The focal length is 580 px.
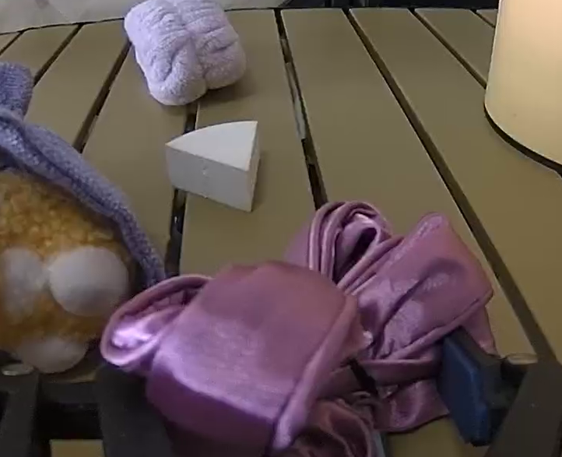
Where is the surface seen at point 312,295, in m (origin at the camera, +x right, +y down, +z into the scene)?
(0.005, 0.011, 0.093)

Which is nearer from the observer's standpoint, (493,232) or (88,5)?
(493,232)

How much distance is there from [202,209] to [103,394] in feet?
0.505

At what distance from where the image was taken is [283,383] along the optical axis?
0.272ft

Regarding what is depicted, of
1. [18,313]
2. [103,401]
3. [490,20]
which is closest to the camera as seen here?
[103,401]

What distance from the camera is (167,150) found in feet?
0.800

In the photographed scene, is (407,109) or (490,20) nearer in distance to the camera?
(407,109)

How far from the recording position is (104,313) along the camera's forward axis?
0.519 ft

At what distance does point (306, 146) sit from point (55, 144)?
16.6cm

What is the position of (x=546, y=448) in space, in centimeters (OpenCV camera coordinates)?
(3.4, 3.0, 6.7)

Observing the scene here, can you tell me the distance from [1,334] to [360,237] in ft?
0.326

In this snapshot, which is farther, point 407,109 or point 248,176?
point 407,109

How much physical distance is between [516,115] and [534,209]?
0.060m

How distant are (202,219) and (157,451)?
0.542ft

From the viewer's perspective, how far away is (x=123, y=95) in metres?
0.343

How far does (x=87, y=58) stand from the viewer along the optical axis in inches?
15.80

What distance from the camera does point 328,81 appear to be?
0.344 metres

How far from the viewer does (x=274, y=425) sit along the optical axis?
0.264 feet

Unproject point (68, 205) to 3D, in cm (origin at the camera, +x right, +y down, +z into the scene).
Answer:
(-5.9, -0.6, 15.4)

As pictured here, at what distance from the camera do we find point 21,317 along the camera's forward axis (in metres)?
0.144

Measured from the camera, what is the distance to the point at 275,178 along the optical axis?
0.255m

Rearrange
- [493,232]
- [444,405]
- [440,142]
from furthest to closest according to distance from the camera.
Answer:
[440,142]
[493,232]
[444,405]

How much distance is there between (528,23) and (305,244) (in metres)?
0.182
